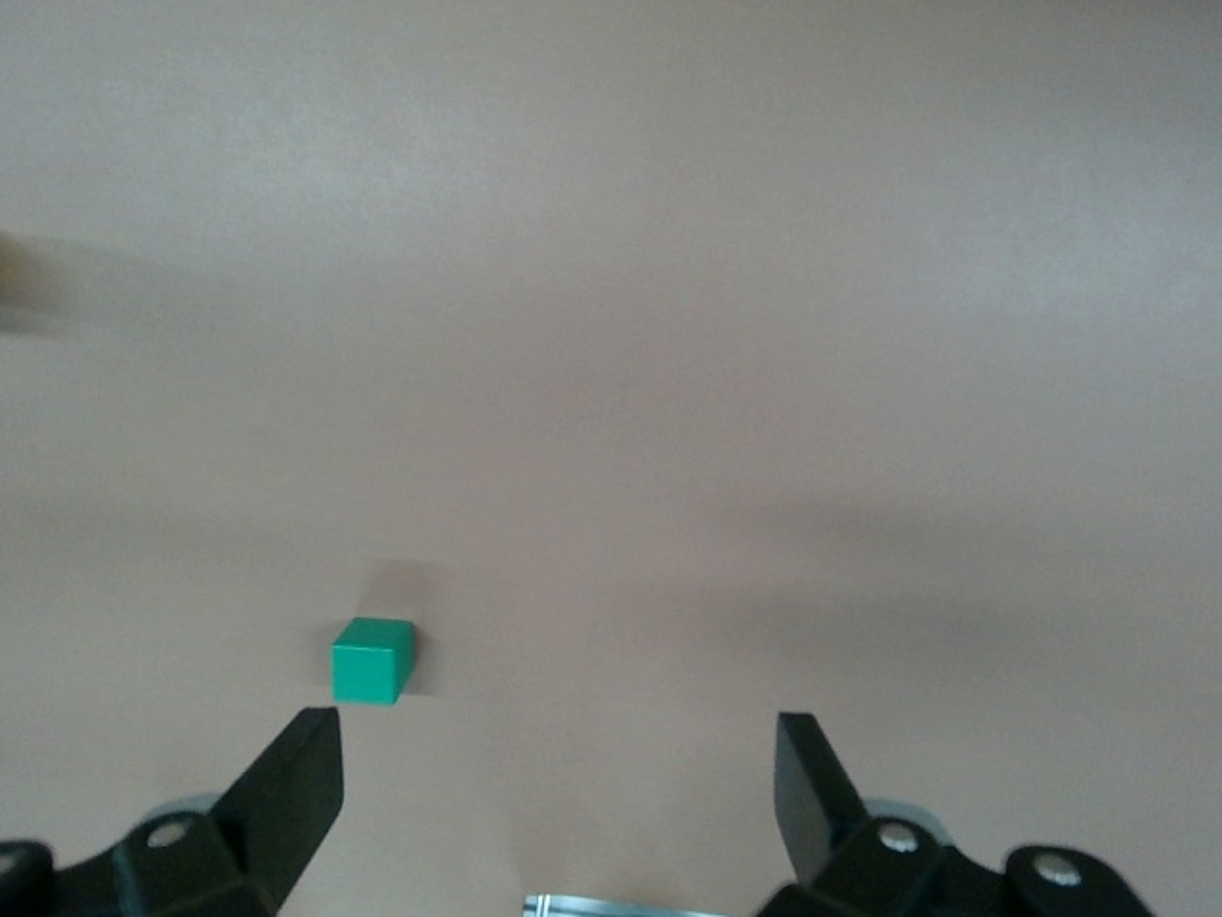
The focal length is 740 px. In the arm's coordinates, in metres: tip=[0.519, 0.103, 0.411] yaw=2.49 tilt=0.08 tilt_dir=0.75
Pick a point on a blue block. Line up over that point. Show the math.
Blue block: pixel (375, 648)
Going straight down, the gripper lands at: (603, 435)
Gap right in the image ~ -0.177 m
Gap up in the image ~ -0.156 m
Image right, in the arm's axes = (cos(yaw), sin(yaw)) = (cos(2.49), sin(2.49)) = (-0.795, 0.606)
Image up, in the arm's axes = (-sin(yaw), cos(yaw)) = (-0.606, -0.795)
Move = gap right * image right + gap up * image up = -0.177 * (-0.795, 0.606) + (-0.156) * (-0.606, -0.795) = (0.235, 0.017) m
Goal = tip + move = (0.519, 0.103) + (0.235, 0.017) = (0.754, 0.120) m
Length of the move = sqrt(0.235**2 + 0.017**2) = 0.236 m
Lined up already (within 0.02 m)? 0.236 >= 0.02, so no
